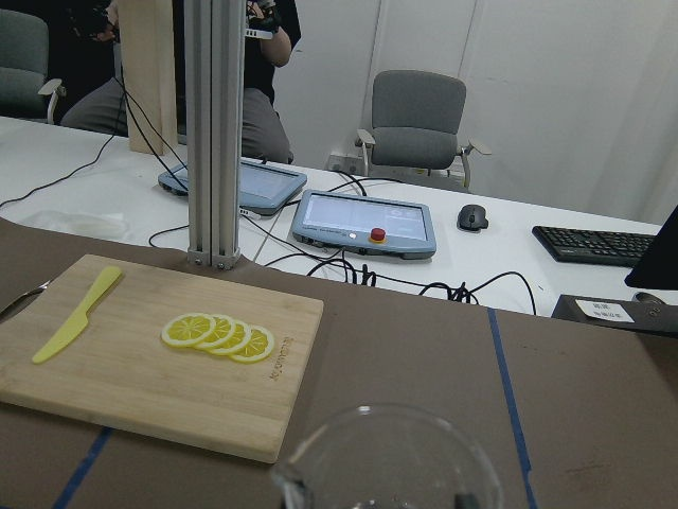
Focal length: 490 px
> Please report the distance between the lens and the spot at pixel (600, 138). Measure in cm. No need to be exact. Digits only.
243
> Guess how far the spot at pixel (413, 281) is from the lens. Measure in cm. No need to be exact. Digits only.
93
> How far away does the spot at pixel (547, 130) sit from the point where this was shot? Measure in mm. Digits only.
2444
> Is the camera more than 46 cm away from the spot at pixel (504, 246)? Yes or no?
Yes.
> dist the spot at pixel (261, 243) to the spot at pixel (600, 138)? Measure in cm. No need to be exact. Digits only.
212
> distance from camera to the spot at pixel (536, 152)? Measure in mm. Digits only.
2503
